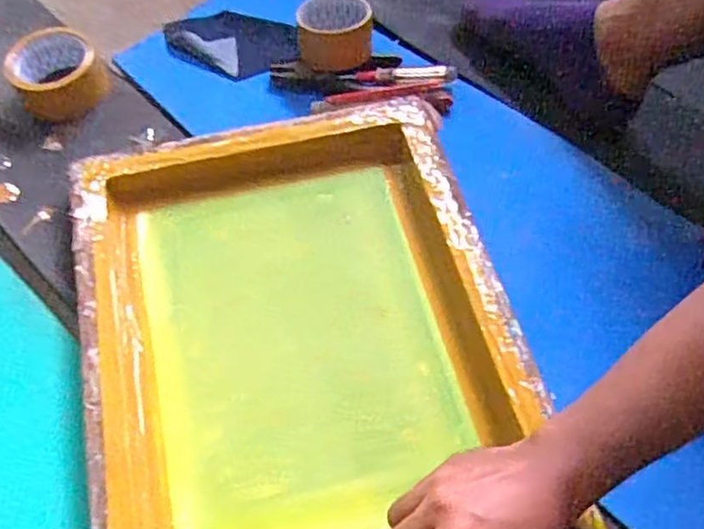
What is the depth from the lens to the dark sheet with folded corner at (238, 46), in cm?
75.4
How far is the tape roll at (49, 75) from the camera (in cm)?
70.8
